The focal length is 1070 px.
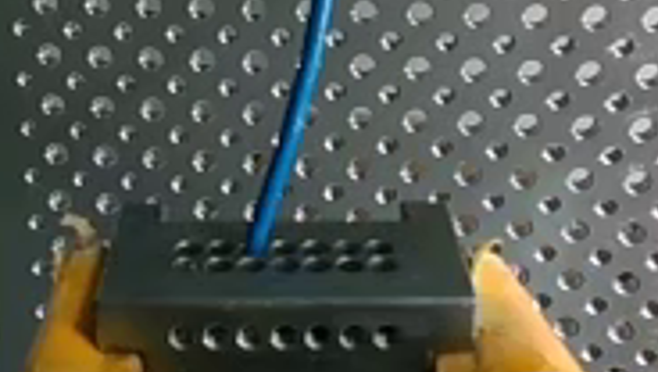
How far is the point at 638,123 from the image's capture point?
39.4 cm

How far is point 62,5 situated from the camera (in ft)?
1.299

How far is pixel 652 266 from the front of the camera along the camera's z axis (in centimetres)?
41.2

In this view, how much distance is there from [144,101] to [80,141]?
0.102ft

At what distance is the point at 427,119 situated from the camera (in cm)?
39.8

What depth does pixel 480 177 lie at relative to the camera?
40.4 cm

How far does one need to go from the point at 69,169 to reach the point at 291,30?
0.106m

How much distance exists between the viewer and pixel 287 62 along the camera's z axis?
1.297ft

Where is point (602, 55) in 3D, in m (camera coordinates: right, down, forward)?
(0.096, -0.046, 0.383)

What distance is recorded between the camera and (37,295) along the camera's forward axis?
0.441 meters

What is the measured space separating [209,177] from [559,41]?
0.140 metres

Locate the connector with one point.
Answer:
(284,287)

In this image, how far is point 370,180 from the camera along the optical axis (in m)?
0.409

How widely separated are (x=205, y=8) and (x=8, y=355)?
0.175m

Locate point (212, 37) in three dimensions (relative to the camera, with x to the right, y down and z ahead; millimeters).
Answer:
(-43, -55, 395)
